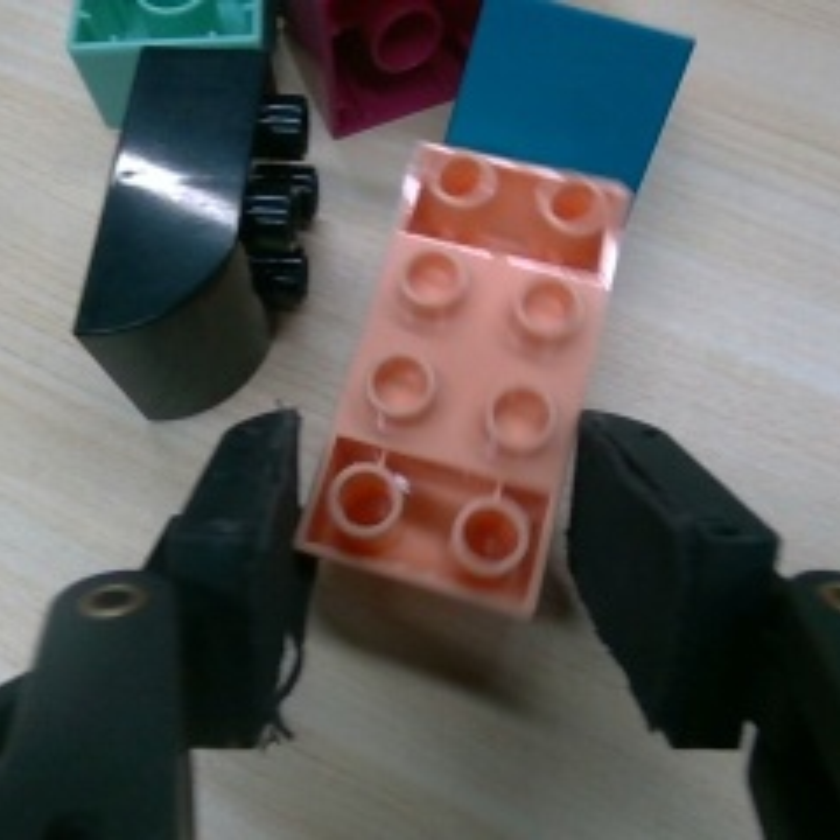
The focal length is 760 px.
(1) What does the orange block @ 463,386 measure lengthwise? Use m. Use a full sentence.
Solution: In the real world, the longest dimension of the orange block @ 463,386 is about 0.054 m.
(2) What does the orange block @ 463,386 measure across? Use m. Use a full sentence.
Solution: To fit around the orange block @ 463,386, the fingers should spread 0.026 m.
